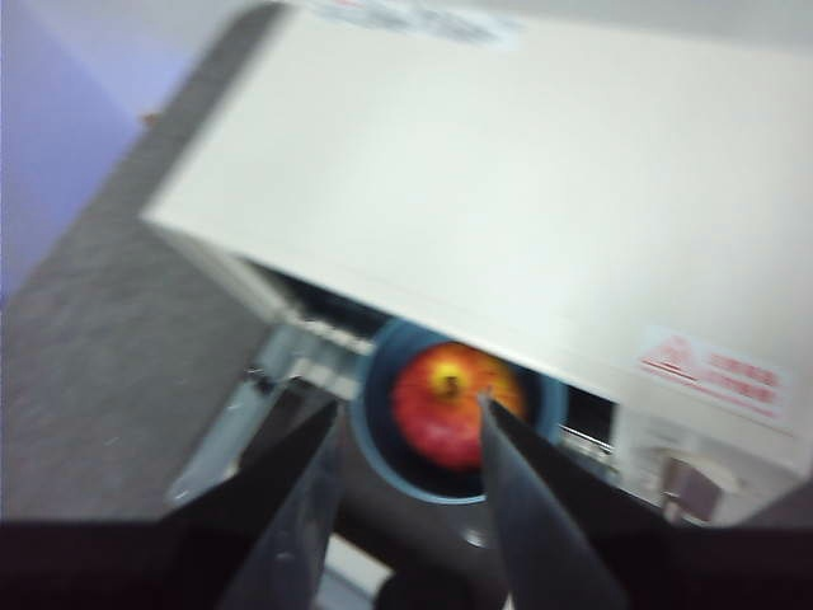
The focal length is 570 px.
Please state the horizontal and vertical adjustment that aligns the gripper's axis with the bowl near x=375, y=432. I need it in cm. left: 2.2 centimetres and down: 10.9 centimetres
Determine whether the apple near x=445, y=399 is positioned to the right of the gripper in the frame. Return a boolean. true
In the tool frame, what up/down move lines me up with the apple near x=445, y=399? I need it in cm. down: 8.6 centimetres
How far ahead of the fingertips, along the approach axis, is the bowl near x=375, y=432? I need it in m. 0.154 metres
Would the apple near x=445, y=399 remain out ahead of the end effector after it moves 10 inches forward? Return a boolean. false
